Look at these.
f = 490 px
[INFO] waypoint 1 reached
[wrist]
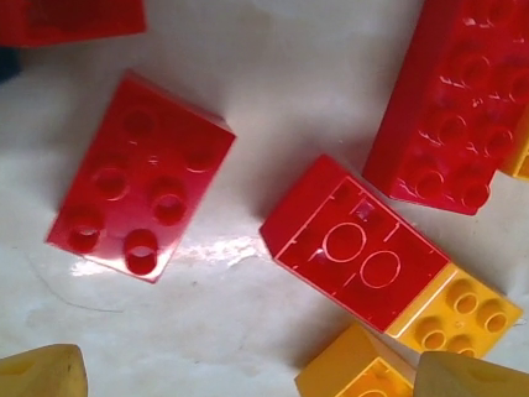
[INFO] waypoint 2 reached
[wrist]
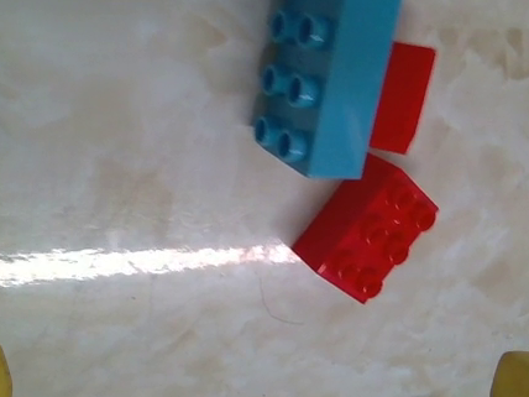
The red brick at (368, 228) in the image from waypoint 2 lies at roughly 7 inches from the camera.
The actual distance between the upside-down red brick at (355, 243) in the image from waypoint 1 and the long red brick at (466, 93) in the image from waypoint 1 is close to 2 inches.
